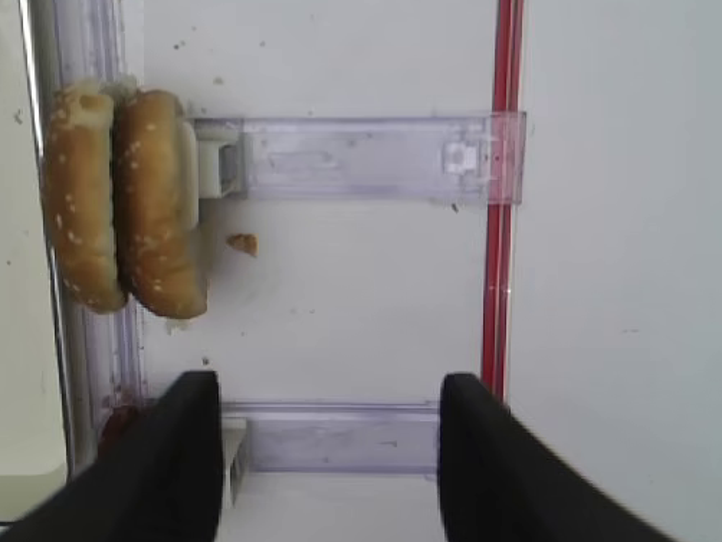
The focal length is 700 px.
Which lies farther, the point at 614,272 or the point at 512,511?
the point at 614,272

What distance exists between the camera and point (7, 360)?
0.314 metres

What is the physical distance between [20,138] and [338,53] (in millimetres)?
137

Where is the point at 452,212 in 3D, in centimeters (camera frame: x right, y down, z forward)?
(3.9, -2.5, 29.9)

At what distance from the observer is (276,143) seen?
0.290 m

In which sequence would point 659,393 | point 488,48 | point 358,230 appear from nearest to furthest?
point 488,48, point 358,230, point 659,393

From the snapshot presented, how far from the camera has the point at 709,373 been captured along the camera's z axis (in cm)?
32.0

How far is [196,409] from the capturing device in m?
0.102

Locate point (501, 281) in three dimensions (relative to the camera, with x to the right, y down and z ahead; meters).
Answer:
(0.061, 0.004, 0.308)

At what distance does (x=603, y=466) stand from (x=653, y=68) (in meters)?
0.177

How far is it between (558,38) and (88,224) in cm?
19.3

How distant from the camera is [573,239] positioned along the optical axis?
303 millimetres

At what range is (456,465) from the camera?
0.341 ft

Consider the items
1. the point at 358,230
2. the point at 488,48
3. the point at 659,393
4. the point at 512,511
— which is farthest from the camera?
the point at 659,393

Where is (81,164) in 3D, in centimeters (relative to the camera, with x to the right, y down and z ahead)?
(-8.2, -3.1, 20.1)

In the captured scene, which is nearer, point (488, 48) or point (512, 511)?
point (512, 511)

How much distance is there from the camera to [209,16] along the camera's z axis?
27.6 cm

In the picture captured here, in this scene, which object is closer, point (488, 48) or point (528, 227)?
point (488, 48)

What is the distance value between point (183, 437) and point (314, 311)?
0.713 feet

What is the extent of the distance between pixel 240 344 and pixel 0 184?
0.404ft

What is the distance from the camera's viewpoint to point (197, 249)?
0.847ft

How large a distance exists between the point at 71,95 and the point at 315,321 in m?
0.145

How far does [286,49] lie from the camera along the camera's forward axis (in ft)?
0.919
